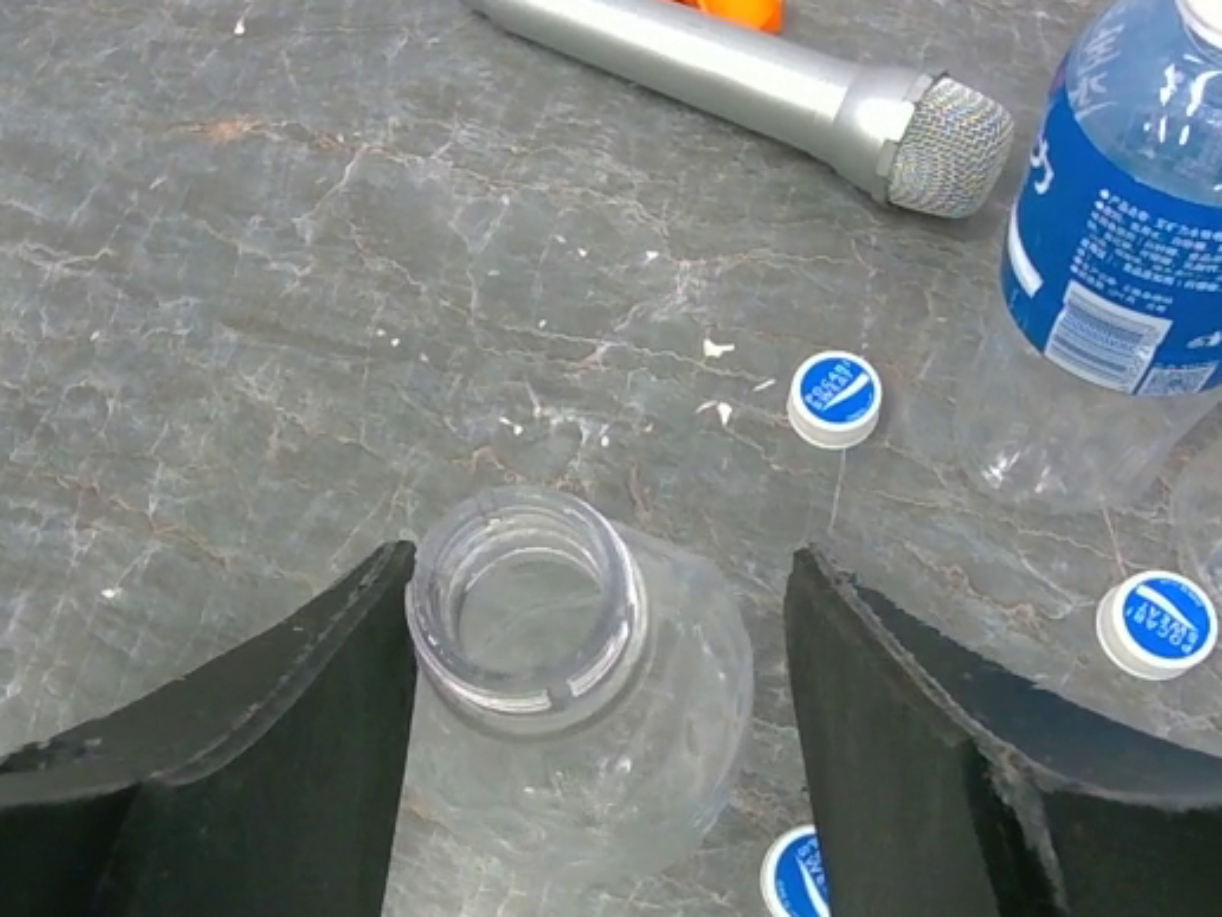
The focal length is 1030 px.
Question: If you index the photo as a matrix with rows counted from the top, does the bottle at (1216,145) sit in an earlier row than the blue-topped cap at (832,394)?
Answer: yes

Question: Suppose the bottle at (1216,145) is rotated so it points at the blue-topped cap at (832,394). Does it then point right or left in the camera's view?
Answer: left

Question: Turn the picture a quarter turn clockwise: would the bottle at (1216,145) be below or above the blue-topped cap at (832,394)?
Answer: below

Question: A rangefinder aimed at the bottle at (1216,145) accidentally measured the silver microphone at (910,133) instead. Is the resulting reading for the bottle at (1216,145) too high or too low?
Answer: too high

Question: If paint floods the photo upward from the bottom, does the blue-topped cap at (832,394) stay clear of it longer than the bottle at (1216,145)?
Answer: no

